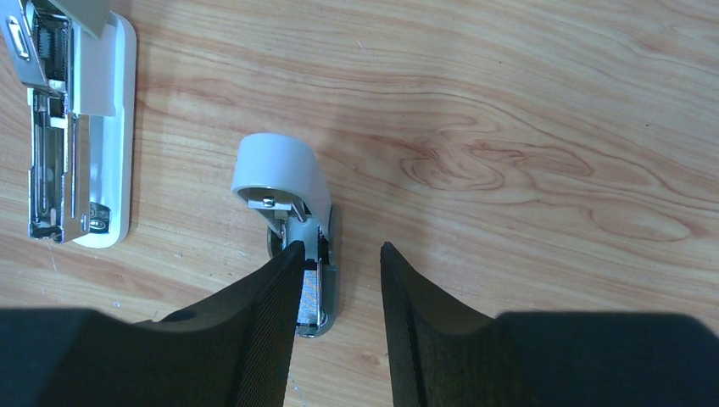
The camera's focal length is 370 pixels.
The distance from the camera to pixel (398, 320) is 9 centimetres.
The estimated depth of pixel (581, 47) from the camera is 15 centimetres.
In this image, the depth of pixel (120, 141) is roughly 16 centimetres.
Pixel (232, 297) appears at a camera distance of 9 centimetres.
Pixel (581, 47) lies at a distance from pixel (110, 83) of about 20 centimetres.
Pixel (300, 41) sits 16 centimetres from the camera.
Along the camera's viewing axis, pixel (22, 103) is 17 centimetres out.
